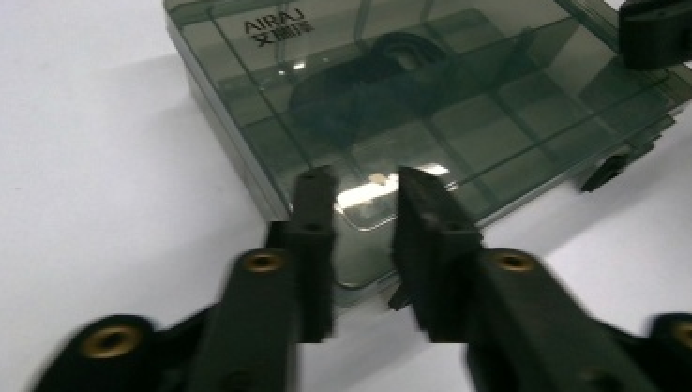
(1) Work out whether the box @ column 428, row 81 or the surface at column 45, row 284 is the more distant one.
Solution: the box @ column 428, row 81
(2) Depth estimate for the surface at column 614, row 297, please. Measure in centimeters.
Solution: approximately 17.4 centimeters
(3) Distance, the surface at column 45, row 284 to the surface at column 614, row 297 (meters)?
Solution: approximately 0.221 meters
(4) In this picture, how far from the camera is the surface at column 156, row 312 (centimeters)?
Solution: approximately 13.8 centimeters
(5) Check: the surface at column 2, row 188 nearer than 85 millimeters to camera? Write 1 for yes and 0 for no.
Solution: 0
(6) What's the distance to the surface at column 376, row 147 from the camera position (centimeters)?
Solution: approximately 18.4 centimeters
